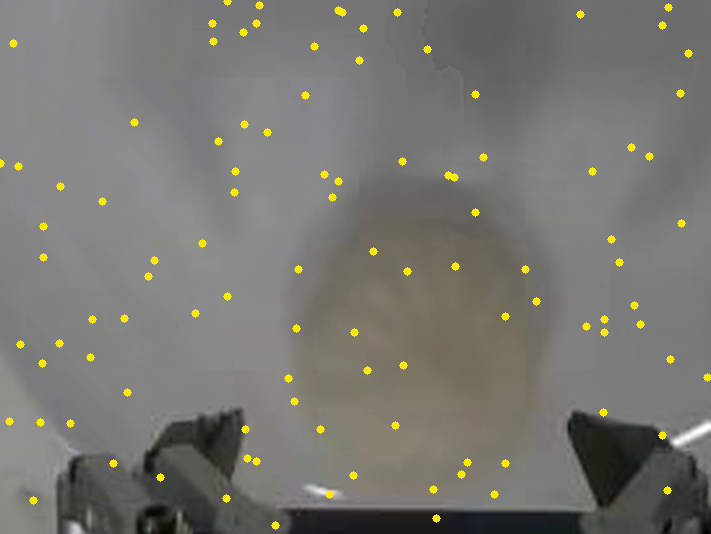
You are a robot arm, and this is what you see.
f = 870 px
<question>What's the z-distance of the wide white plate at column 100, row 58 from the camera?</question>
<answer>268 mm</answer>
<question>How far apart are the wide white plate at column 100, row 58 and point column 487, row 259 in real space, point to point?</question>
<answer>140 mm</answer>
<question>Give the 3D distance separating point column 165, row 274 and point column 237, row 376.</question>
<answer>42 mm</answer>
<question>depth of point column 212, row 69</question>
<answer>274 mm</answer>
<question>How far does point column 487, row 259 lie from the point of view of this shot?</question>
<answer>289 mm</answer>
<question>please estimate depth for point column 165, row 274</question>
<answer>284 mm</answer>
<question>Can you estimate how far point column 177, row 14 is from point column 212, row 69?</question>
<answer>20 mm</answer>
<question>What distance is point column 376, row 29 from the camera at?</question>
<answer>275 mm</answer>
